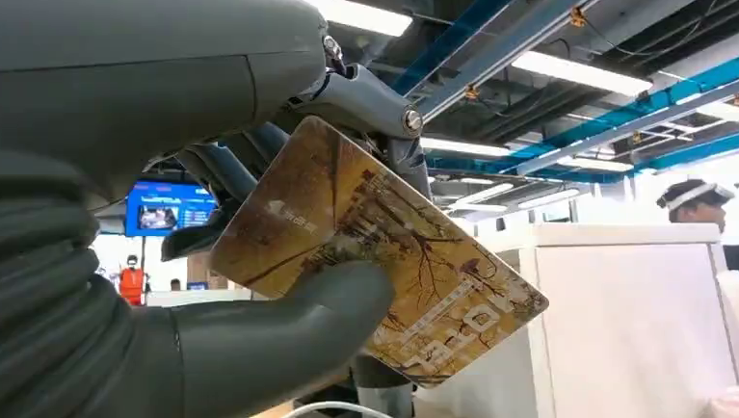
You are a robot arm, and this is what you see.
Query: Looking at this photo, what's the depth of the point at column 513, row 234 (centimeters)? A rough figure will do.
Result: 27 centimeters
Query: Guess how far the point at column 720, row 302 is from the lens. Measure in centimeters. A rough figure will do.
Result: 31 centimeters
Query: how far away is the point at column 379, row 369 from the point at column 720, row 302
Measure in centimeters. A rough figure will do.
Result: 36 centimeters
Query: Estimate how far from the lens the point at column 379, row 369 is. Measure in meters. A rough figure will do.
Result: 0.51 meters
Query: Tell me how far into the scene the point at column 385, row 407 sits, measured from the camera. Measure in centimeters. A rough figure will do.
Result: 51 centimeters
